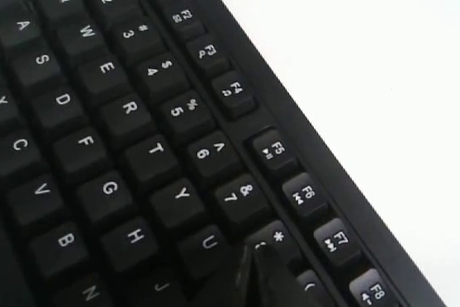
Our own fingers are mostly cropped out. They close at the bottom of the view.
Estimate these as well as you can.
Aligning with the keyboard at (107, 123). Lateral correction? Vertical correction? You point straight at the keyboard after moving 49 mm to the left and 43 mm up.
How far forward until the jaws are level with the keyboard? The gripper's remaining advance to be level with the keyboard is 39 mm.
